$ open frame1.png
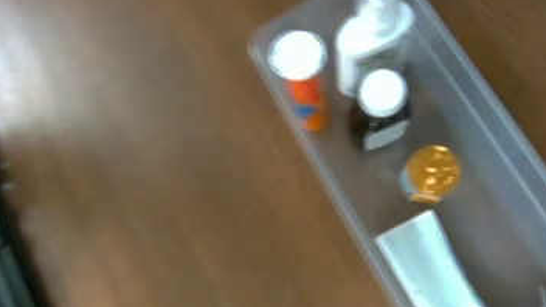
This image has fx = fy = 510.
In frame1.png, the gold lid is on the right.
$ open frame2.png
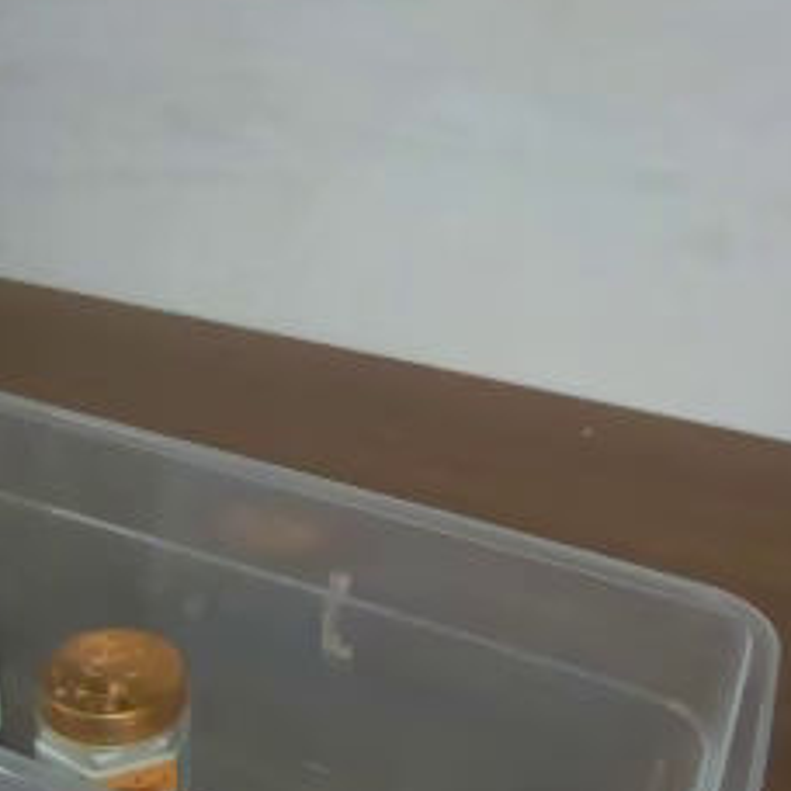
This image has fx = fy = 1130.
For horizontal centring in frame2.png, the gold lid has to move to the right.
